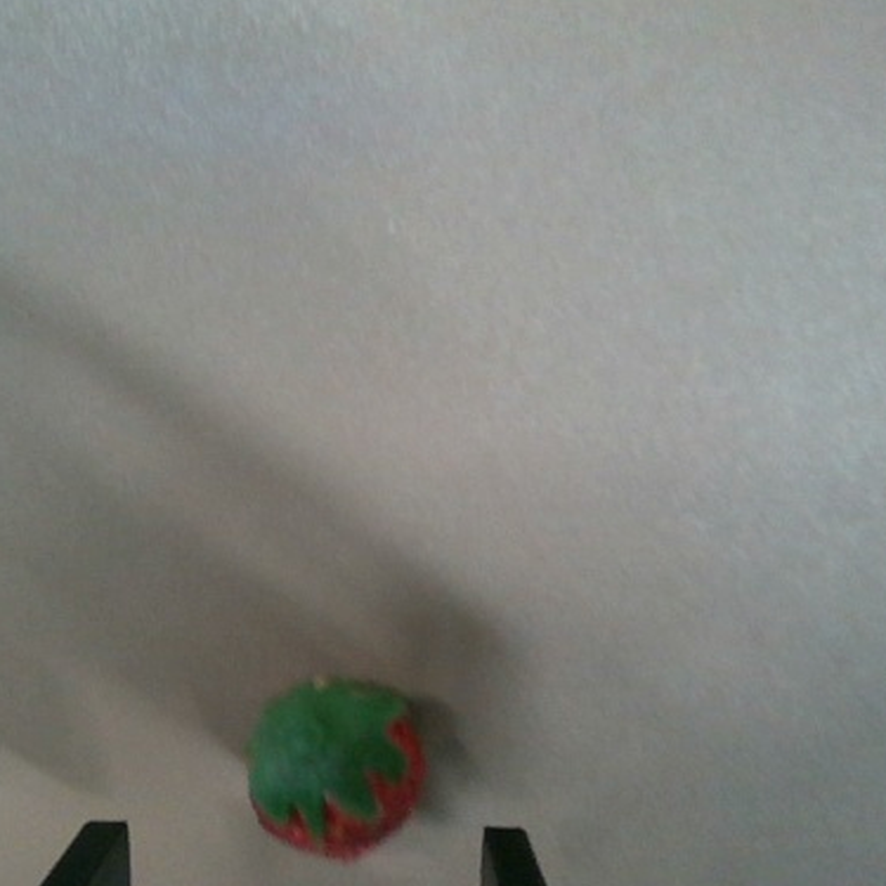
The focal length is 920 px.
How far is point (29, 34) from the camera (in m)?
0.141
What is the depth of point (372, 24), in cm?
13.5
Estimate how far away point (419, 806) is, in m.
0.173
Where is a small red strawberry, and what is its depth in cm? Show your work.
Pixel: (336, 752)
Edge pixels: (337, 681), (337, 856)
Span in pixels = 856 - 681 = 175 px
Real span: about 3.1 cm
Depth = focal length * real span / span in pixels = 920 * 3.1 / 175 = 16.3 cm
